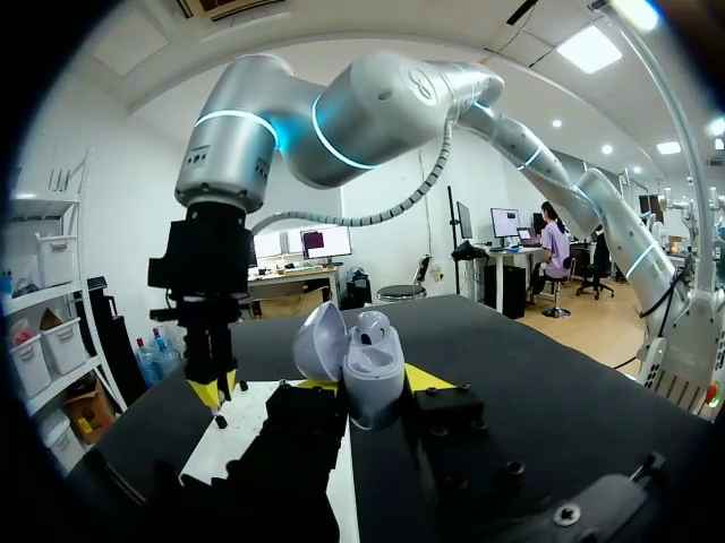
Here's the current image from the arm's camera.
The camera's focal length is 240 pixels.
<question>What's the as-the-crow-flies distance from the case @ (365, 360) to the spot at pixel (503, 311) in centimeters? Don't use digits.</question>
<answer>two hundred sixty centimetres</answer>
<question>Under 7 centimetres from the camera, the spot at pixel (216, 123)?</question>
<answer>no</answer>
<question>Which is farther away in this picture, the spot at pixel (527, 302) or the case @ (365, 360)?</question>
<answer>the spot at pixel (527, 302)</answer>
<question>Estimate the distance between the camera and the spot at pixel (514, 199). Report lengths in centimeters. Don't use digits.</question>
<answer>two hundred eighty-eight centimetres</answer>
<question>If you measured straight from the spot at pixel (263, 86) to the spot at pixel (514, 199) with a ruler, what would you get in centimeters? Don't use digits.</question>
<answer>three hundred fifty-eight centimetres</answer>
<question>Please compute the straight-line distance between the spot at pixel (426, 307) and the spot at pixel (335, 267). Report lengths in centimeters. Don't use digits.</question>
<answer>one hundred seventy-eight centimetres</answer>
